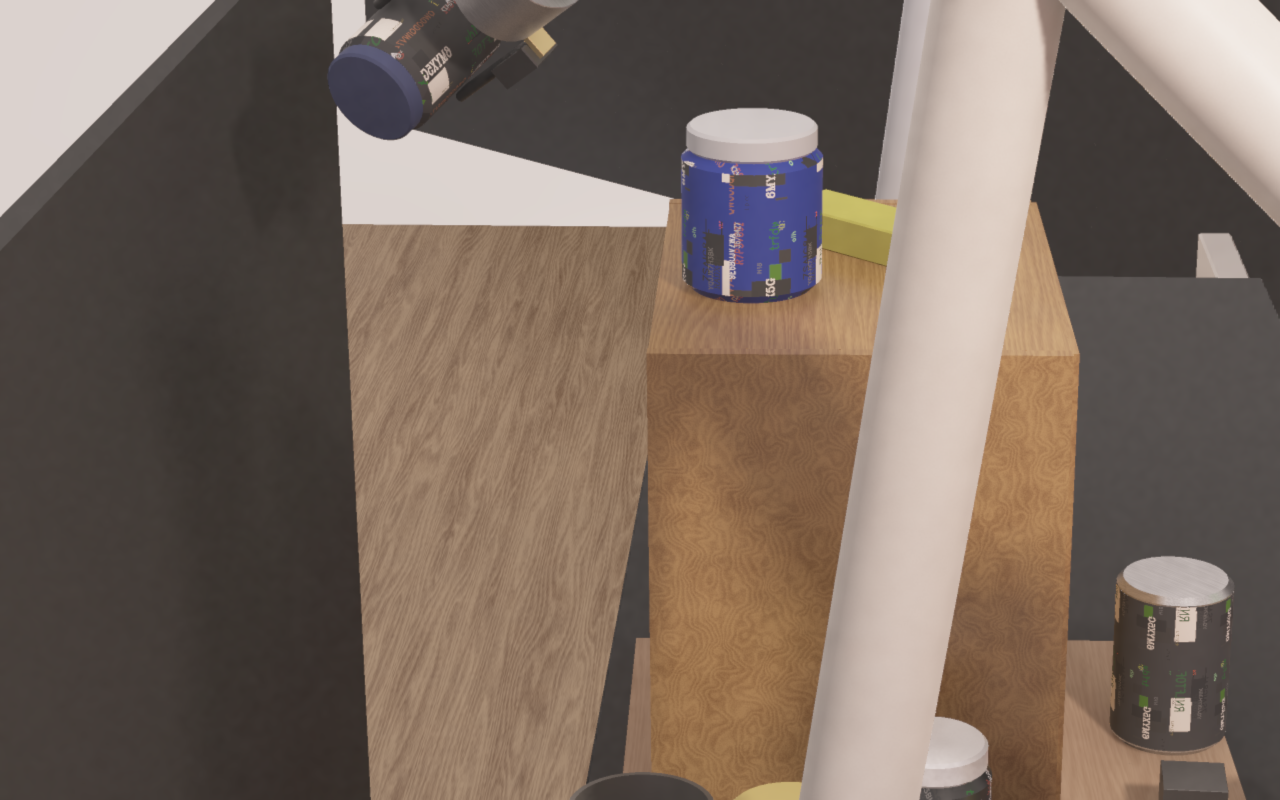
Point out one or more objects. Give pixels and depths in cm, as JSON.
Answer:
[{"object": "jar", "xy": [406, 65], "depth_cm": 206.7}]

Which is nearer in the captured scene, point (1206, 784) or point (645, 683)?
point (1206, 784)

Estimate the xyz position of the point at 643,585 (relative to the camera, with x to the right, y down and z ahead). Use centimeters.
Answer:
(0.3, 13.6, 209.8)

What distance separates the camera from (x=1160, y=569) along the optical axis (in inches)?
72.26

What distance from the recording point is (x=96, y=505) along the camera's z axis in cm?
190.8

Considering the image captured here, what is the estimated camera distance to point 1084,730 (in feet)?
6.121

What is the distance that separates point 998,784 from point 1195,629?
0.627 feet

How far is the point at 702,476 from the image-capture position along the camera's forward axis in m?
1.635

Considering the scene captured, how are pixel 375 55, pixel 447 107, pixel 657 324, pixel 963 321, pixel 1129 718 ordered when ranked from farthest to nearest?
pixel 447 107
pixel 375 55
pixel 1129 718
pixel 657 324
pixel 963 321

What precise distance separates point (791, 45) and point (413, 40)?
13.454ft

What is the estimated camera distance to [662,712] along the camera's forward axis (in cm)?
168.7

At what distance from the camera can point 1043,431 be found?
1.615m

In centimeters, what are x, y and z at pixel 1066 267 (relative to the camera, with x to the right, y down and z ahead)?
(85.3, -26.5, 572.8)

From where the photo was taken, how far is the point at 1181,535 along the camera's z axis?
2.175 meters

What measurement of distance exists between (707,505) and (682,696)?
0.400 ft

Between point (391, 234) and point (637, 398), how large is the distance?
47.10 inches

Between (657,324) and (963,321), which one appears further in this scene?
(657,324)

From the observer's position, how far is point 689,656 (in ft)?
5.492
